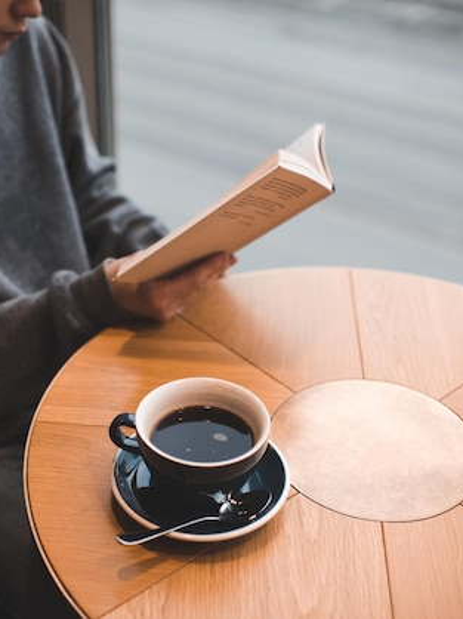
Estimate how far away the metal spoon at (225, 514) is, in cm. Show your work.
Edges: (116, 540), (270, 500)
Physical size across the line of sight ≈ 17.0 cm
Size in pixels = √((270 - 116)² + (540 - 500)²) = 159 px
Focal length ≈ 960 px
Depth = focal length × physical size / size in pixels = 960 × 17.0 / 159 = 102.6 cm
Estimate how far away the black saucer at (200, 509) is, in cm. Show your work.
Edges: (111, 499), (289, 490)
Physical size across the line of sight ≈ 19.3 cm
Size in pixels = √((289 - 111)² + (499 - 490)²) = 178 px
Depth = focal length × physical size / size in pixels = 960 × 19.3 / 178 = 104.1 cm
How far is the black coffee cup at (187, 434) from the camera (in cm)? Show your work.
Edges: (108, 433), (270, 433)
Physical size across the line of sight ≈ 17.7 cm
Size in pixels = 270 - 108 = 162 px
Depth = focal length × physical size / size in pixels = 960 × 17.7 / 162 = 104.9 cm
